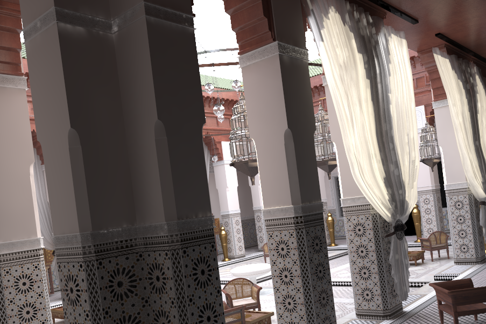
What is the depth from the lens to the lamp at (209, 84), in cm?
402.6
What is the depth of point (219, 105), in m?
5.35
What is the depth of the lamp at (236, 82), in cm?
403.7
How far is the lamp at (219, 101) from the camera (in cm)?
320.6
